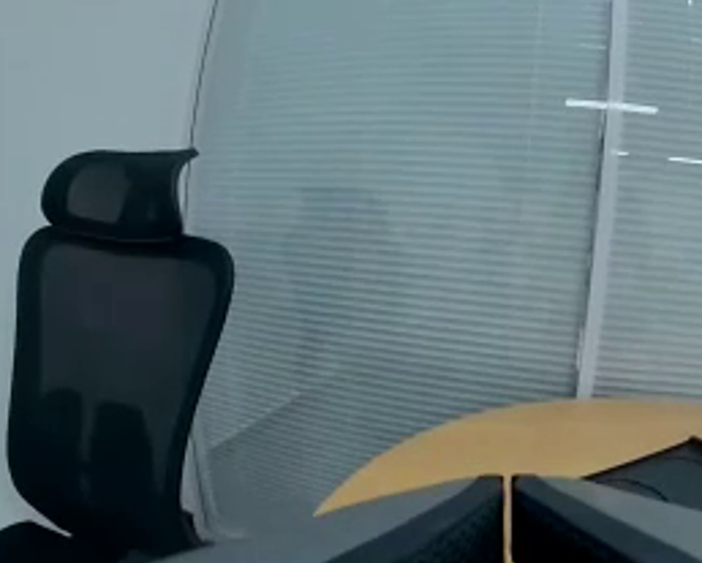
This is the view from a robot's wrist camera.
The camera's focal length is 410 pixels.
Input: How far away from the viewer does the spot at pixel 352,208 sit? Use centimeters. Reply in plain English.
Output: The distance from the camera to the spot at pixel 352,208 is 95.2 centimeters.
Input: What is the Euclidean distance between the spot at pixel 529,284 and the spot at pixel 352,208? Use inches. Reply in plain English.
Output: The spot at pixel 529,284 and the spot at pixel 352,208 sit about 17.0 inches from each other.
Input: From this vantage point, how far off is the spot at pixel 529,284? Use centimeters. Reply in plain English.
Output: The spot at pixel 529,284 appears at a camera distance of 78.0 centimeters.
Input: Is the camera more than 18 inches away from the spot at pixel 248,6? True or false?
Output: True.
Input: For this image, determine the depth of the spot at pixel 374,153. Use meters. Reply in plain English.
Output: The spot at pixel 374,153 lies at roughly 0.919 meters from the camera.
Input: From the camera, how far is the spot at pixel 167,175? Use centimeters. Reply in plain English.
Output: In camera coordinates, the spot at pixel 167,175 has a depth of 65.8 centimeters.
